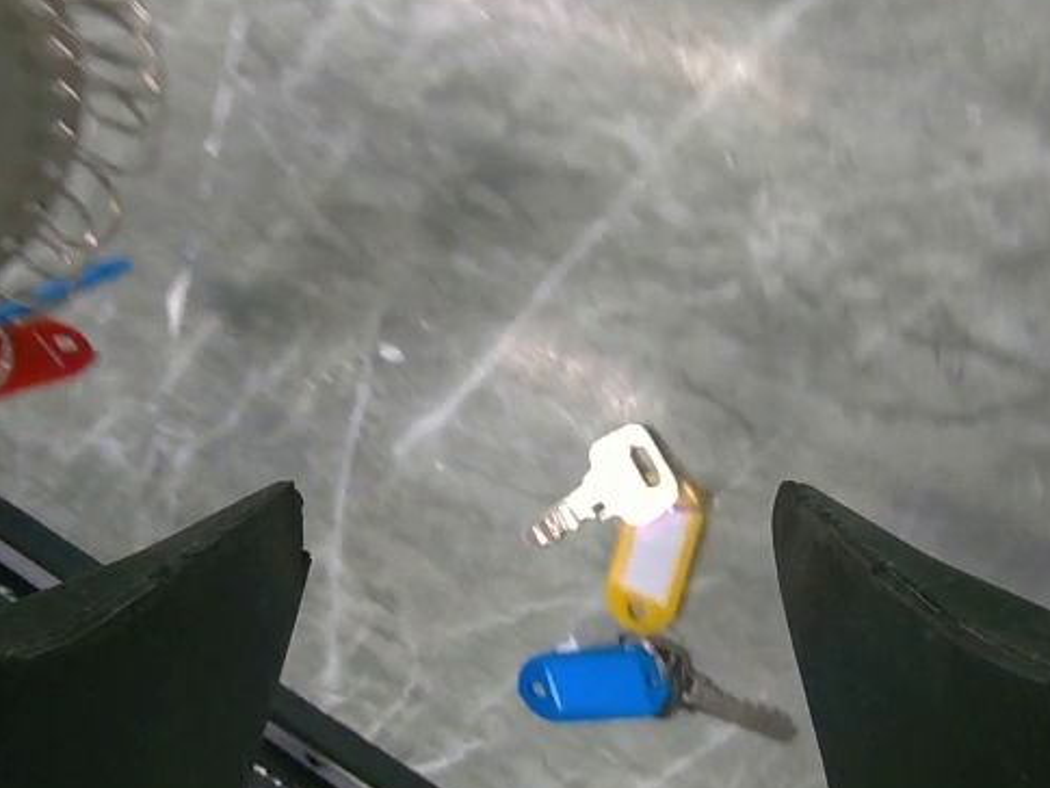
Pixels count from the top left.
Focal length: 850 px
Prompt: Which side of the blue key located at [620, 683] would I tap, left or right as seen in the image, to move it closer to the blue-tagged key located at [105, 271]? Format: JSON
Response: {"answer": "right"}

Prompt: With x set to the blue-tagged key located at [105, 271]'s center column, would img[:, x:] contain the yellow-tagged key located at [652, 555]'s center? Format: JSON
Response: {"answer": "yes"}

